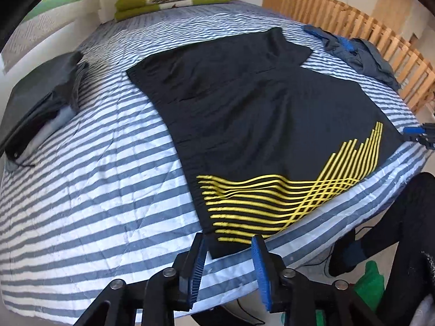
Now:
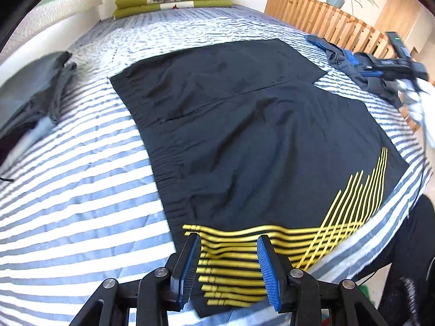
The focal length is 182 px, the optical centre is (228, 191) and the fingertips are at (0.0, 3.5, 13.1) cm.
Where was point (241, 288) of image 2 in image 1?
[248, 224]
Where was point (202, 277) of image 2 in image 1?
[214, 215]
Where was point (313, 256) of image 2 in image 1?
[311, 201]
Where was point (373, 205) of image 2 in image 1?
[368, 167]
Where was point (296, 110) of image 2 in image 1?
[291, 89]
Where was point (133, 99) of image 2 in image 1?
[149, 85]
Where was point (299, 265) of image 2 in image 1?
[298, 209]
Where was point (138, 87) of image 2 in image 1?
[153, 76]
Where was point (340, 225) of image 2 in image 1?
[335, 180]
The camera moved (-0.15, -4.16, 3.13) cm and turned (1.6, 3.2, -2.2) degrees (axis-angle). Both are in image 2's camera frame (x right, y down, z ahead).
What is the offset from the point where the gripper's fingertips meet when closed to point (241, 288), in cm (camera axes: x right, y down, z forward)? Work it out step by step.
Same point in image 1: (248, 224)
Lens distortion: too large to triangulate
Estimated depth ≈ 14.1 cm
Right of the camera ≈ 1.1 cm
Down from the camera ≈ 8.4 cm
From the fingertips = (right, down, depth) - fingertips = (1.1, 8.4, 14.1) - (0.0, 3.5, 13.1) = (1.1, 4.9, 1.0) cm
Between the fingers? no
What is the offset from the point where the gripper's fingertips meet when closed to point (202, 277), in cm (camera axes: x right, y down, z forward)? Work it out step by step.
Same point in image 1: (214, 215)
Lens distortion: too large to triangulate
Estimated depth ≈ 14.1 cm
Right of the camera ≈ -2.2 cm
Down from the camera ≈ 7.2 cm
From the fingertips = (right, down, depth) - fingertips = (-2.2, 7.2, 14.1) - (0.0, 3.5, 13.1) = (-2.2, 3.7, 1.0) cm
Between the fingers? no
